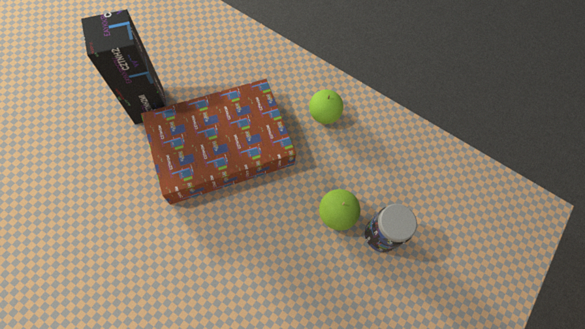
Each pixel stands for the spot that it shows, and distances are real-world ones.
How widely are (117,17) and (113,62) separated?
63mm

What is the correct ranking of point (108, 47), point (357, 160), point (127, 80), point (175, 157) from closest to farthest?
point (108, 47) < point (127, 80) < point (175, 157) < point (357, 160)

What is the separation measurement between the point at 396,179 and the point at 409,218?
0.454 feet

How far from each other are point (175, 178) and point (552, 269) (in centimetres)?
136.3

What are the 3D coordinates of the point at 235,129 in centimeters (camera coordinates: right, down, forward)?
(-9.7, -5.9, 67.1)

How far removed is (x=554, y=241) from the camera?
68.4cm

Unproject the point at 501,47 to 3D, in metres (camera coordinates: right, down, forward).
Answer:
(0.906, -0.509, 1.725)

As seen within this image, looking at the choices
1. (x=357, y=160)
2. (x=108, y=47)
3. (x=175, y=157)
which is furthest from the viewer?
(x=357, y=160)

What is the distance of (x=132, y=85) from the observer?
621 mm

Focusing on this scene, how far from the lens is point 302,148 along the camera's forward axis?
2.374 feet

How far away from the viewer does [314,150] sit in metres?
0.724

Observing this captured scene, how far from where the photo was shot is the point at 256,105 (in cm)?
69.1

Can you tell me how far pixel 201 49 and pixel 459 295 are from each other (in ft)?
2.124

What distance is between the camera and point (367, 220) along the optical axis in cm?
68.1

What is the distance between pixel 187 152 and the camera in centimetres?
65.2

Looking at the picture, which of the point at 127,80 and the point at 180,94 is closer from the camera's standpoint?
the point at 127,80

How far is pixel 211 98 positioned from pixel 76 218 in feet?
0.980

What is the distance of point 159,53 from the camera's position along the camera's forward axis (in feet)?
2.567

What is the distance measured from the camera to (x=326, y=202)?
24.94 inches

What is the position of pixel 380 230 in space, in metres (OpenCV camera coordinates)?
(0.130, 0.098, 0.585)

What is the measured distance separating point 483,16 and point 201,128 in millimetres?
1622

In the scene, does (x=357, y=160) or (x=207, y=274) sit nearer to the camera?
(x=207, y=274)

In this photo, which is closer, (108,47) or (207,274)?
(108,47)
